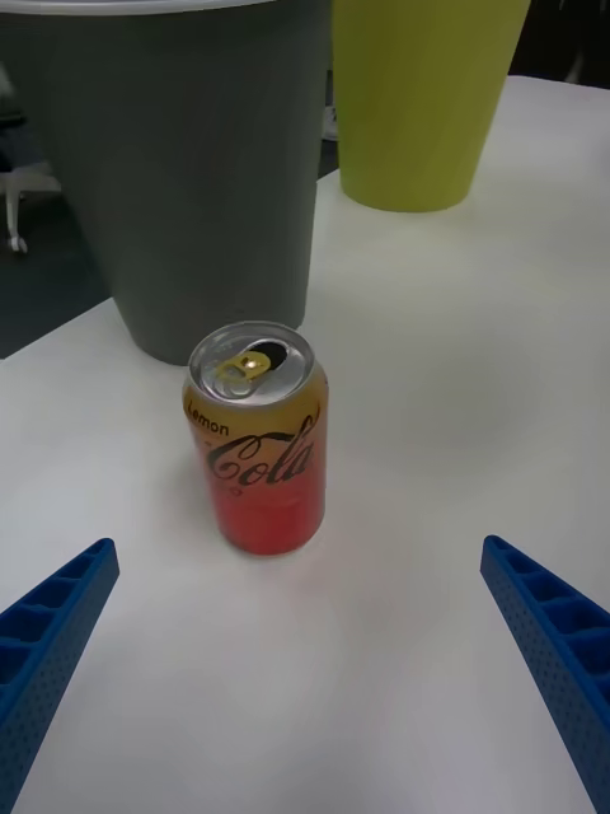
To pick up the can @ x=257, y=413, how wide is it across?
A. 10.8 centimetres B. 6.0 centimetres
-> B
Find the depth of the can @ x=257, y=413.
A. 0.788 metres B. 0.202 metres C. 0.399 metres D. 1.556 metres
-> B
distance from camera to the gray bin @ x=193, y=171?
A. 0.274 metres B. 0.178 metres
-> A
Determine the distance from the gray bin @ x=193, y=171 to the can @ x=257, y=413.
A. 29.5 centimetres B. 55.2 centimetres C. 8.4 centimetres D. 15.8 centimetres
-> D
